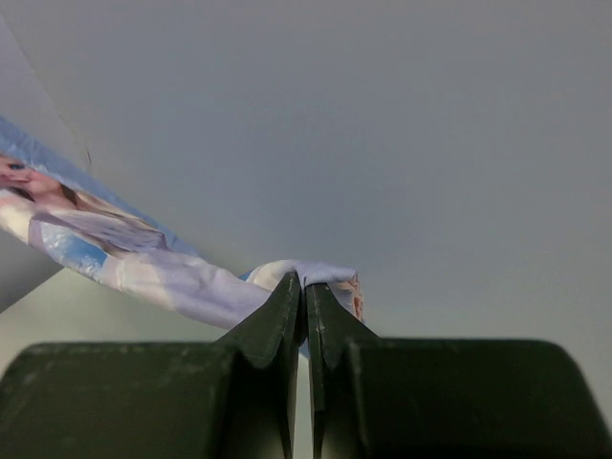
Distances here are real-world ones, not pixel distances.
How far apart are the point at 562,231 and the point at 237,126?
32.3 cm

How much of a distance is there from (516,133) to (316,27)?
16.8 cm

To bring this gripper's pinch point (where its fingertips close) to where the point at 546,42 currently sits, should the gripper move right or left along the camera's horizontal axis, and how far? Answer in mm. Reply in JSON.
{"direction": "right", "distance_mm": 144}

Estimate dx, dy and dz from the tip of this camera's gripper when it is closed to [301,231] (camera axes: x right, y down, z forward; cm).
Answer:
(-0.1, -1.6, 32.5)

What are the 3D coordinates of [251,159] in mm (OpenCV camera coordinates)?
(-59, -80, 439)

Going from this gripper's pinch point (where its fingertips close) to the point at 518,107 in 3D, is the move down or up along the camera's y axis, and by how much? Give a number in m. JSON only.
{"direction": "up", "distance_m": 0.101}

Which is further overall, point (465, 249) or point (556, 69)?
point (465, 249)

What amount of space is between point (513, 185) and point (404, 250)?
13.4cm

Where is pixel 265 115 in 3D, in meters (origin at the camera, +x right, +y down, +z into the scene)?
(-0.038, -0.115, 0.382)

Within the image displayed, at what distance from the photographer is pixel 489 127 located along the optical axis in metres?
0.268

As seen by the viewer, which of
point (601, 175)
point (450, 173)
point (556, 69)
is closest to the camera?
point (556, 69)

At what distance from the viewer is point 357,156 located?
35.1 cm

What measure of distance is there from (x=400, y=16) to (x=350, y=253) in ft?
0.856

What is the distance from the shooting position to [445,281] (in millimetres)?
389

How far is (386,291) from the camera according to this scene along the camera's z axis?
45.4 centimetres

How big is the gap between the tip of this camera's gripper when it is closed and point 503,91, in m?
0.201

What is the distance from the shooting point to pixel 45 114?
2.076ft

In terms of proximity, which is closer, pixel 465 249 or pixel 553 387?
pixel 553 387

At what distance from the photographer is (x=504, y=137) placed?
26.6cm

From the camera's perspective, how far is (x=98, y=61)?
486mm

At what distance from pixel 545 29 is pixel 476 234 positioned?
0.168 metres

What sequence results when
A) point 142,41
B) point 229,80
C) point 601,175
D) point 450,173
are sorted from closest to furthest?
point 601,175
point 450,173
point 229,80
point 142,41

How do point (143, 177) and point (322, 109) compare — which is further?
point (143, 177)

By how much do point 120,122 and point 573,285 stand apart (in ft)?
1.922

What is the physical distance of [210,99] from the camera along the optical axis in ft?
1.355

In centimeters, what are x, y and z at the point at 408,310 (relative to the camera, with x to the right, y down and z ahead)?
(12.8, 9.9, 45.3)

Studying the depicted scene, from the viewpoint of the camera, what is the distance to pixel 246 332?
8.6 centimetres
